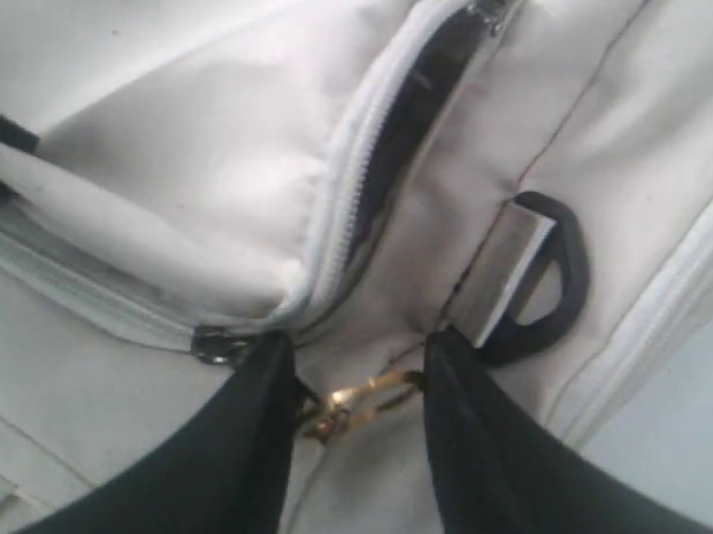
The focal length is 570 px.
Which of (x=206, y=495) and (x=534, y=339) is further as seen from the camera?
(x=534, y=339)

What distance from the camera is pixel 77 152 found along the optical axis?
13.3 cm

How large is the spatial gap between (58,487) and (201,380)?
40mm

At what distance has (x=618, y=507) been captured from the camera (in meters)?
0.069

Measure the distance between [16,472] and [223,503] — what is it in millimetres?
84

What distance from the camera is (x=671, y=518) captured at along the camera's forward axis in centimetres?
6.7

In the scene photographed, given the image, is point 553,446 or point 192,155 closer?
point 553,446

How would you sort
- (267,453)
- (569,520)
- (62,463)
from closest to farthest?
(569,520)
(267,453)
(62,463)

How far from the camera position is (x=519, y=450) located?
81 millimetres

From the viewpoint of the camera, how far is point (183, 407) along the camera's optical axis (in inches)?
5.32

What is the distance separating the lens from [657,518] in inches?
2.62

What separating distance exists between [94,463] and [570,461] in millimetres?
108

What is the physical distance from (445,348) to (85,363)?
3.35 inches

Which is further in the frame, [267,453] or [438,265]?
[438,265]

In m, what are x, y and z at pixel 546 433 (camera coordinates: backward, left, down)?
(-0.087, -0.028, 0.025)

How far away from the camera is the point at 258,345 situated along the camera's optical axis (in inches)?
4.48

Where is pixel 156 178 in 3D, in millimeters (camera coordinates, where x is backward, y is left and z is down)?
(-129, 46, -20)

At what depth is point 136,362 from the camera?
136mm

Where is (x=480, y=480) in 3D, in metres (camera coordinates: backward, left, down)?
(-0.085, -0.018, 0.031)

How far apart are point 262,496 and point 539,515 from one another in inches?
1.97

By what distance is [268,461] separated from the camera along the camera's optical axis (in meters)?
0.099

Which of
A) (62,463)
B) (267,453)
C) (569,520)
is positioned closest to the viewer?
(569,520)

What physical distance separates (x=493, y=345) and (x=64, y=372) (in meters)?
0.101
